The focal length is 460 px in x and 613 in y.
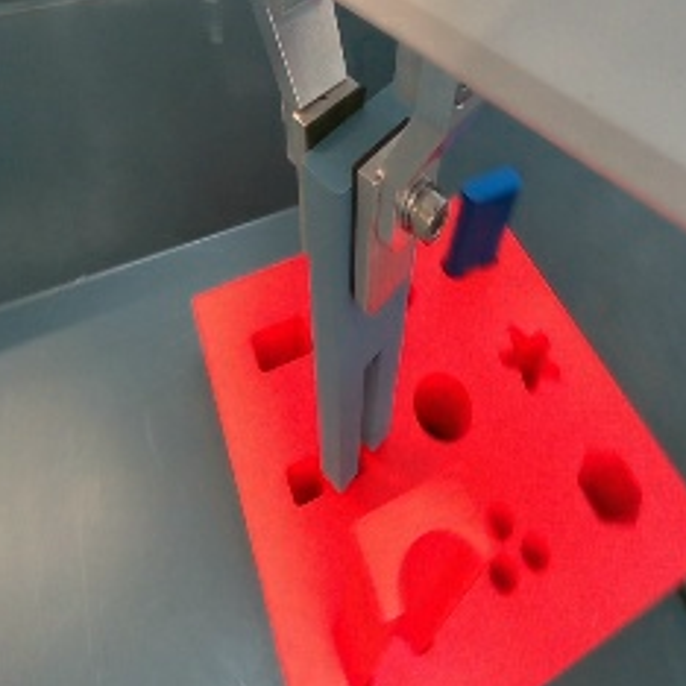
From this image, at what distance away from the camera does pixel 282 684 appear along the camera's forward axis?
24.4 cm

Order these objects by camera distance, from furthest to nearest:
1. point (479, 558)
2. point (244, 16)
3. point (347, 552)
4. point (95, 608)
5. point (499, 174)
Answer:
point (244, 16) > point (499, 174) > point (95, 608) > point (347, 552) > point (479, 558)

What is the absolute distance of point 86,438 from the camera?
30.0cm

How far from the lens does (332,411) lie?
0.647ft

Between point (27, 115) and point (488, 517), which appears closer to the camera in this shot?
point (488, 517)

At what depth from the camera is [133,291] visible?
35.7cm

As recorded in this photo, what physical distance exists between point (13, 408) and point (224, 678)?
202 mm

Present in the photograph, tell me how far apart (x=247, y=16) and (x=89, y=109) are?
0.123m

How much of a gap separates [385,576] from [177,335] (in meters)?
0.259

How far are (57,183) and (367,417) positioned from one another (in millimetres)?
261

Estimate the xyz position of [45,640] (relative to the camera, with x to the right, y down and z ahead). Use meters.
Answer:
(-0.164, 0.123, 0.245)

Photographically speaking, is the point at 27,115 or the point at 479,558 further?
the point at 27,115

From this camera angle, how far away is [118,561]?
0.266 metres

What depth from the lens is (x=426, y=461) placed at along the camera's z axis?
0.833 feet

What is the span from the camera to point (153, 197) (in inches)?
14.06

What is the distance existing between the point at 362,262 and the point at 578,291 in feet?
0.844

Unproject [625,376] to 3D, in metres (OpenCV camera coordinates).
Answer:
(0.191, 0.017, 0.310)

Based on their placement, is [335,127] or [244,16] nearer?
[335,127]

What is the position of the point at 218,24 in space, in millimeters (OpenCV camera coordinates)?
(-89, -171, 324)

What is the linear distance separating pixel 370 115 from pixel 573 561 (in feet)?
0.653

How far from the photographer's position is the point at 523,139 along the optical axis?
0.374 metres

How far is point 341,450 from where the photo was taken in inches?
8.50

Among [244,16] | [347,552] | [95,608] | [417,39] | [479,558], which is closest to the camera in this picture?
[417,39]
